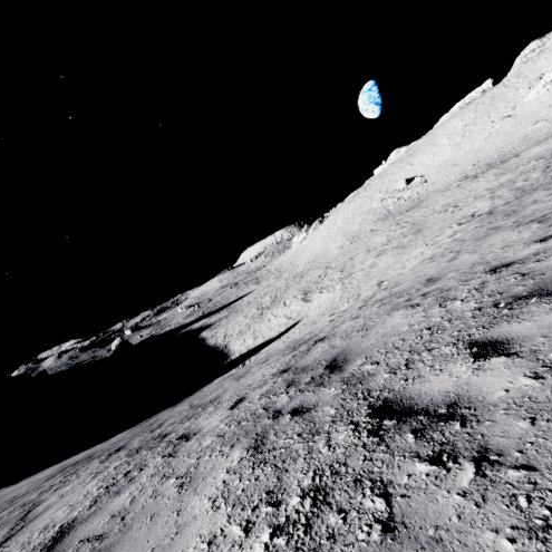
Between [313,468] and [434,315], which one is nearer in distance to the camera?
[313,468]

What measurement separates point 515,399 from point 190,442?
419 cm

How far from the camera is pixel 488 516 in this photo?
5.19 feet

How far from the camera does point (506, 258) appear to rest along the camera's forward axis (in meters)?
6.36

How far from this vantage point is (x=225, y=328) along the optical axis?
5177 cm

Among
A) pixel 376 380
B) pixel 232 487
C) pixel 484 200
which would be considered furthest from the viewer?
pixel 484 200

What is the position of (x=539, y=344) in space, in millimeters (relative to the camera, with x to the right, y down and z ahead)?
(1991, 527, 2832)

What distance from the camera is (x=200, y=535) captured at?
2.51 metres

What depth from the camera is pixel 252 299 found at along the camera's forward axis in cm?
6858

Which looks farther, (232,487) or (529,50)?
(529,50)

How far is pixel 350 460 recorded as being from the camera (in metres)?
2.52

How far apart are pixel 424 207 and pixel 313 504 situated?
43.7 metres

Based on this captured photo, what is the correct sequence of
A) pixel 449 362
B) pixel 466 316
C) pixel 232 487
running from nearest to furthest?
pixel 232 487, pixel 449 362, pixel 466 316

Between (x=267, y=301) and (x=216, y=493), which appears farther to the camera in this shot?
(x=267, y=301)

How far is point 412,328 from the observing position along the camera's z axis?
5.06m

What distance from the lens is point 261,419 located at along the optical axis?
4392mm

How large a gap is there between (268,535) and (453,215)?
28.6 m

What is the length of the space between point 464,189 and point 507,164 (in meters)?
3.86

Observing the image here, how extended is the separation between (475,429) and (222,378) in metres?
24.9

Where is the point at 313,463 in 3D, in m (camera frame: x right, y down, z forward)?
(0.28, 1.45, 2.71)

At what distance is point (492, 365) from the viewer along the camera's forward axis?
2.86 meters

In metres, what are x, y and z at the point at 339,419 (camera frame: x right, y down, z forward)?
(0.58, 1.33, 3.29)

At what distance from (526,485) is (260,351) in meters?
27.7
